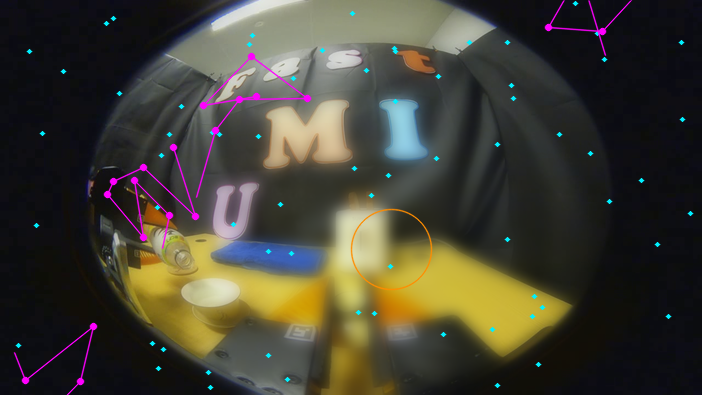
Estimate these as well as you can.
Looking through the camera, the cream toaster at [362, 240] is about 15.8 in away.
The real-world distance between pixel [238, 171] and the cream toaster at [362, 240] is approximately 30.1 in.
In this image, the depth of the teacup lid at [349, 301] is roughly 4.6 in.
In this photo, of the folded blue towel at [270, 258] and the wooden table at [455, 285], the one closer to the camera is the wooden table.
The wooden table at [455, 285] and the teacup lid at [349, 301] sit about 12.1 in from each other.
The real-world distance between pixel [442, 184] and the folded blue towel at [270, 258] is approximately 26.0 in.
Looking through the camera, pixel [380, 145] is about 25.8 in away.
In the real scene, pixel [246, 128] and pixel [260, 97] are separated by 8.4 in, point to point.
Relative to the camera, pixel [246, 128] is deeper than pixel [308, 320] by 25.7 in.
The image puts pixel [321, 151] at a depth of 26.9 in.
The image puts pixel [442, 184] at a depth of 24.3 in.
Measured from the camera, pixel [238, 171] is 30.2 in away.
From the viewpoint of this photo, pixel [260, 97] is 27.9 in away.
